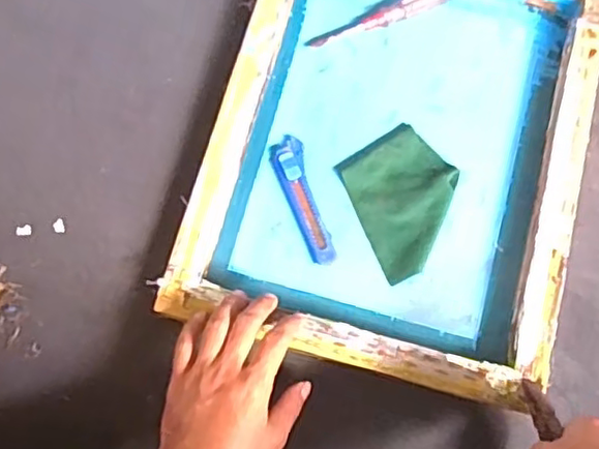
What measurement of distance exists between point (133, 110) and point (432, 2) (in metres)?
0.331

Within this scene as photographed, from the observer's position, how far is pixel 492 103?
2.155ft

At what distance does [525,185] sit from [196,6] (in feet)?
1.266

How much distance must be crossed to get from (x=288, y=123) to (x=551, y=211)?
10.71 inches

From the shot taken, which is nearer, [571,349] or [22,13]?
[571,349]

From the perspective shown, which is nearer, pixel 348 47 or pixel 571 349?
pixel 571 349

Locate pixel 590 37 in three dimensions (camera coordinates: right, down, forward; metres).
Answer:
(0.298, -0.191, 0.651)

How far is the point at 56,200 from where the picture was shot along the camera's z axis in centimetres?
63.9

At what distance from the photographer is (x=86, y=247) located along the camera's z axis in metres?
0.630

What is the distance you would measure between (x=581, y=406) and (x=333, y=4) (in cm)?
47.4

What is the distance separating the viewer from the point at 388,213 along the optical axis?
2.085 ft

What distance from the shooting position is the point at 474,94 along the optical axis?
2.164ft

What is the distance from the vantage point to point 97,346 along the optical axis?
0.605 m

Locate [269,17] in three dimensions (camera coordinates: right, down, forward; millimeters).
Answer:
(-29, -207, 653)

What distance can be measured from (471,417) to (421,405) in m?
0.046

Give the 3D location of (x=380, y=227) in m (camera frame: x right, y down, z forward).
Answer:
(0.080, 0.002, 0.633)

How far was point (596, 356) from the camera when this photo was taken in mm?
600

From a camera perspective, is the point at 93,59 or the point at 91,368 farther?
the point at 93,59

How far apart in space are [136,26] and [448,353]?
453 mm

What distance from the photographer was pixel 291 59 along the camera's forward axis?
2.222 feet

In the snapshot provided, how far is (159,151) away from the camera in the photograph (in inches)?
25.57
